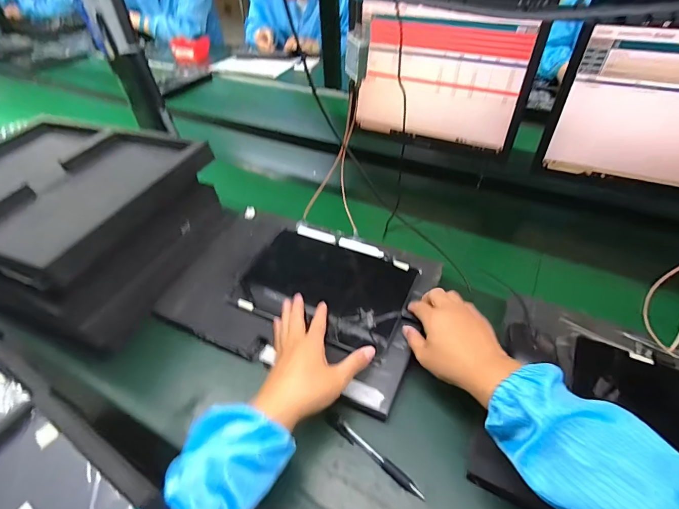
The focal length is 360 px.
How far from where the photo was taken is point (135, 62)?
0.57m

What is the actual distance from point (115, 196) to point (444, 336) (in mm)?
553

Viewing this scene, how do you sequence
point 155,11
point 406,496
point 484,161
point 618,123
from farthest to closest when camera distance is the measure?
point 155,11 > point 484,161 > point 618,123 > point 406,496

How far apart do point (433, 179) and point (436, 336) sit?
0.50m

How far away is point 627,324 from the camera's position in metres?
0.51

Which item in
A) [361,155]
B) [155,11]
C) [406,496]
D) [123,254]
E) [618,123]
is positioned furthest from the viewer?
[155,11]

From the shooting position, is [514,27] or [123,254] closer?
[123,254]

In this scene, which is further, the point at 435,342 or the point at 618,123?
the point at 618,123

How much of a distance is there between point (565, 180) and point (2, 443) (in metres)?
1.00

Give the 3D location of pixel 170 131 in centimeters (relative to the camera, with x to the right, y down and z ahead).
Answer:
(-30.9, -22.6, 65.8)

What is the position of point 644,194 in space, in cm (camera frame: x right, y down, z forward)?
(57.3, -11.3, 66.6)

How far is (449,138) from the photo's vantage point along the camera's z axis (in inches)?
29.91

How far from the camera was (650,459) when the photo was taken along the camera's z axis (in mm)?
270

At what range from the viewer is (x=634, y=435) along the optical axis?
0.955 ft

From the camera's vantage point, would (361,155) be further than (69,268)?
Yes

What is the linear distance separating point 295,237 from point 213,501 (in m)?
0.40

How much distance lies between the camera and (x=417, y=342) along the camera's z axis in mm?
451

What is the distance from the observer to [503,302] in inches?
21.15

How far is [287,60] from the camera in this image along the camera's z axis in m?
1.41

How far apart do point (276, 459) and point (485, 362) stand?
23.6 centimetres

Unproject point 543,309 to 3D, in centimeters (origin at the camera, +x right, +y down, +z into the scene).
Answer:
(29.2, 7.9, 51.2)

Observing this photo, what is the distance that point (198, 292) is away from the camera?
56.3 centimetres

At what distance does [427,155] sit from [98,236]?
2.116 ft
